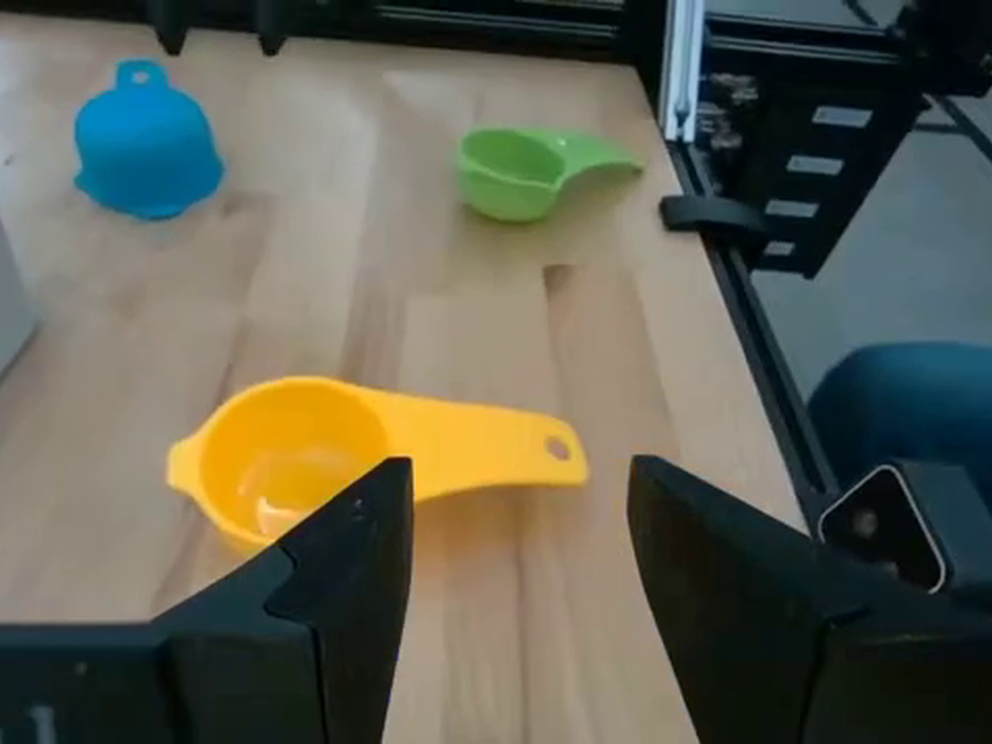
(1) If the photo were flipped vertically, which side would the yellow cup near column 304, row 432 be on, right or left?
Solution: left
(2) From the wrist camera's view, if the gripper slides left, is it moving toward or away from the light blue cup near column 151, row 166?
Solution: toward
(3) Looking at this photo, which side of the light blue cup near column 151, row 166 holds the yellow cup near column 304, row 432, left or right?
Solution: right
